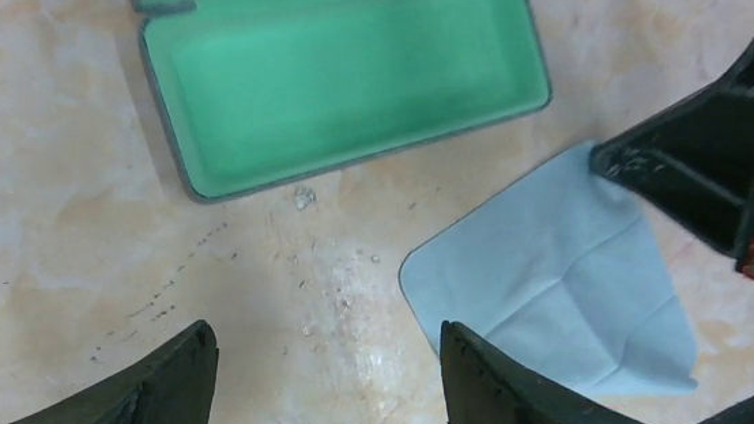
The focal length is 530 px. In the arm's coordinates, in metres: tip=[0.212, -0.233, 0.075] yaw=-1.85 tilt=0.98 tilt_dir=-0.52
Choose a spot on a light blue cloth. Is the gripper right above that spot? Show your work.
Light blue cloth: at (553, 271)
Where the gripper would land: (279, 327)
Gap right in the image: about 0.132 m
Gap up in the image: about 0.023 m
Image right, in the arm's axes = (cos(yaw), sin(yaw)) = (cos(-1.85), sin(-1.85)) = (-0.276, -0.961)
Image up, in the arm's axes = (-sin(yaw), cos(yaw)) = (0.961, -0.276)
Move = gap right * image right + gap up * image up = 0.132 * (-0.276, -0.961) + 0.023 * (0.961, -0.276) = (-0.014, -0.133) m
Target = tip + move = (0.212, -0.233) + (-0.014, -0.133) = (0.198, -0.366) m
Length of the move = sqrt((-0.014)^2 + (-0.133)^2) = 0.134 m
Lined up (within 0.02 m)? 0.134 >= 0.02, so no
